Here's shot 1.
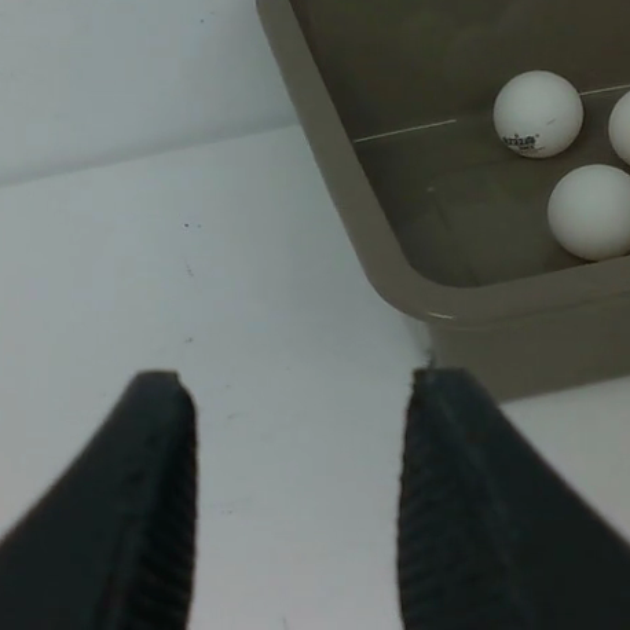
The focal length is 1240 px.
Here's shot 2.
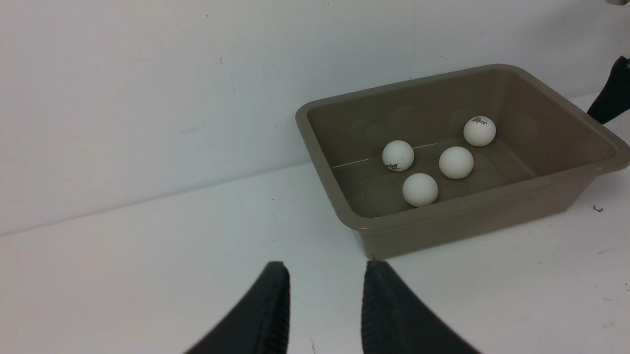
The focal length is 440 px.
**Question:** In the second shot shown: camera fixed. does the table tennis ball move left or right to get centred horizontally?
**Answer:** left

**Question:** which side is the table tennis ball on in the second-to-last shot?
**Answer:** right

